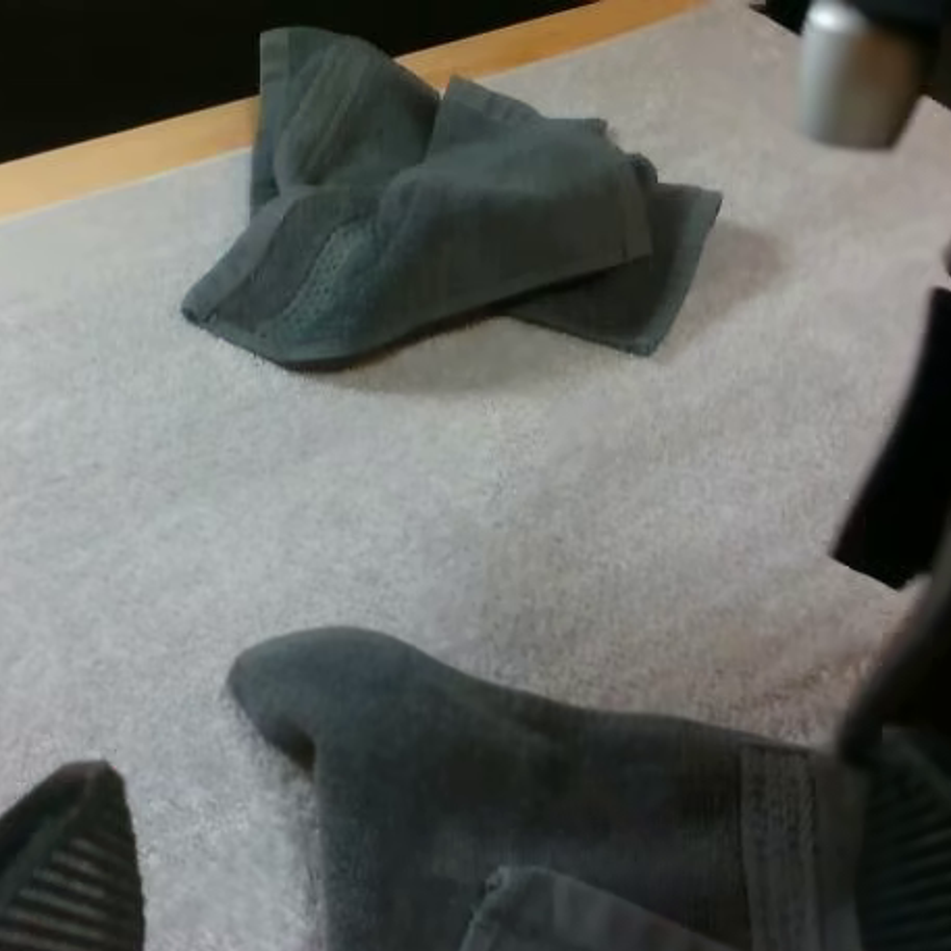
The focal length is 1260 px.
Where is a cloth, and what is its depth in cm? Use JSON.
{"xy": [413, 209], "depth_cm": 59.2}
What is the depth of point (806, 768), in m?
0.43
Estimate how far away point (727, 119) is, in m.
0.78
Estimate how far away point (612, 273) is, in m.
0.65
